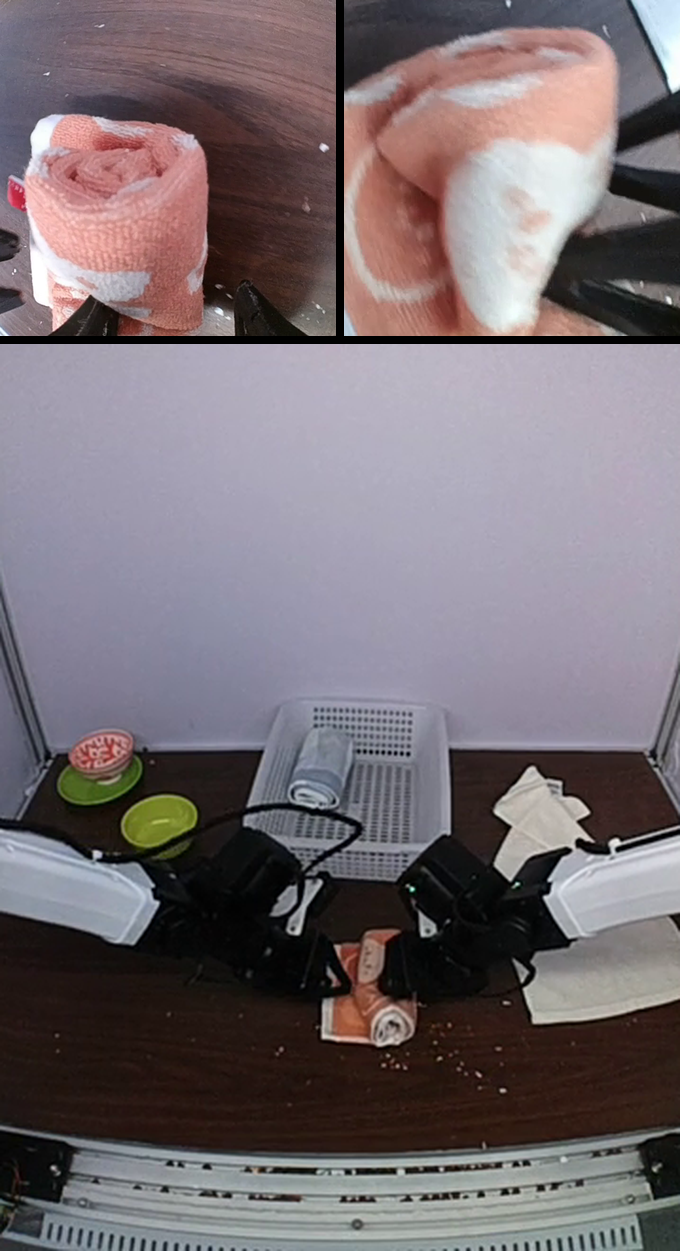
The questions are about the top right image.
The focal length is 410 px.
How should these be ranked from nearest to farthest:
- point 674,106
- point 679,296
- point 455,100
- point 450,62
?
point 455,100
point 450,62
point 674,106
point 679,296

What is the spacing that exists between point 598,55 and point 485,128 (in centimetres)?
3.8

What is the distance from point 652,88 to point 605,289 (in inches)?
6.16

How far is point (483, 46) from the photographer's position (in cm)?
10.8

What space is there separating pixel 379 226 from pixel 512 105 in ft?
0.134

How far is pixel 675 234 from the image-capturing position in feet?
0.294

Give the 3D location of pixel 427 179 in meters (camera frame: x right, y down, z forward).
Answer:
(-0.019, 0.002, 0.088)

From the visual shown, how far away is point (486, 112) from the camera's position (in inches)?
3.19

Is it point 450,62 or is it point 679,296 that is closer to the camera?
point 450,62

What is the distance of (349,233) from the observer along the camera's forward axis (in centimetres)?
8.5

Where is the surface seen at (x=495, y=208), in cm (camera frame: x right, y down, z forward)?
(-0.3, 0.8, 8.2)

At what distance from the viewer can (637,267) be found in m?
0.092

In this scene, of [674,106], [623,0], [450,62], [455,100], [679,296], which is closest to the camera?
[455,100]

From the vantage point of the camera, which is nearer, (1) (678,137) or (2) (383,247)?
(2) (383,247)

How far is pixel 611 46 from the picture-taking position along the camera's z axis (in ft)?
0.681

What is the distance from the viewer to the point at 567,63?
93 millimetres

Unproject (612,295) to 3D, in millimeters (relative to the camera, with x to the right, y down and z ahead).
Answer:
(29, 36, 111)

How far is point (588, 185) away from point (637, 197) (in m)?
0.077

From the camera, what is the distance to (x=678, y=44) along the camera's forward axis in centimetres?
25.8

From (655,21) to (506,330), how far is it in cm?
21.8

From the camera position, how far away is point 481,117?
0.265ft

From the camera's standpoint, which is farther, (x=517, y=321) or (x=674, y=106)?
(x=674, y=106)
